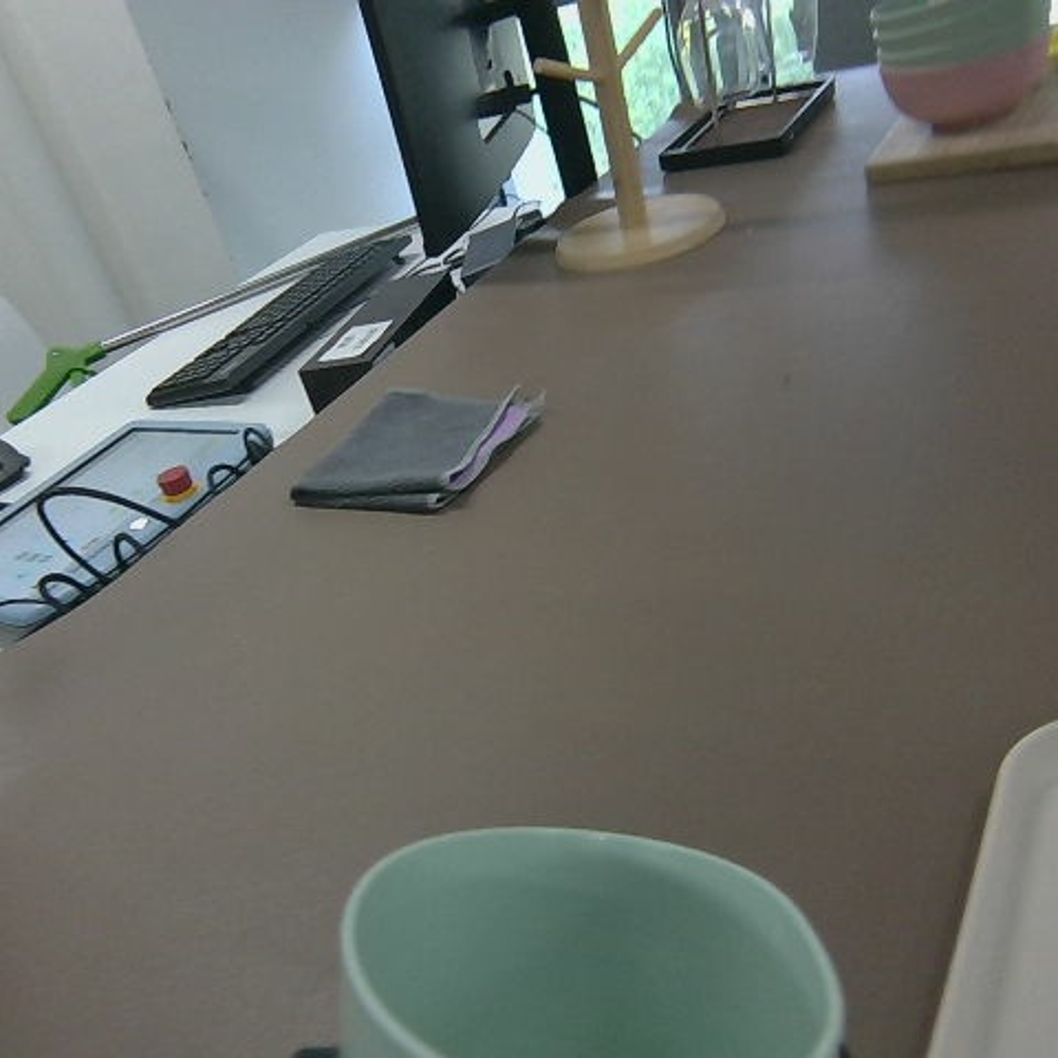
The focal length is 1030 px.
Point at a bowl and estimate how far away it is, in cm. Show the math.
Location: (957, 98)
Edges: (965, 63), (976, 124)
Span in pixels = √((976 − 965)² + (124 − 63)²) = 62 px
Physical span ≈ 5.0 cm
Distance = focal length × physical span / span in pixels = 1030 × 5.0 / 62 = 83.1 cm
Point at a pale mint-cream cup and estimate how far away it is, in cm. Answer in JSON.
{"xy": [525, 942], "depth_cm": 17.1}
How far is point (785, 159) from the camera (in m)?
0.98
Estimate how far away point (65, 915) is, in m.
0.39
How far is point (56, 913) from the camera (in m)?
0.40
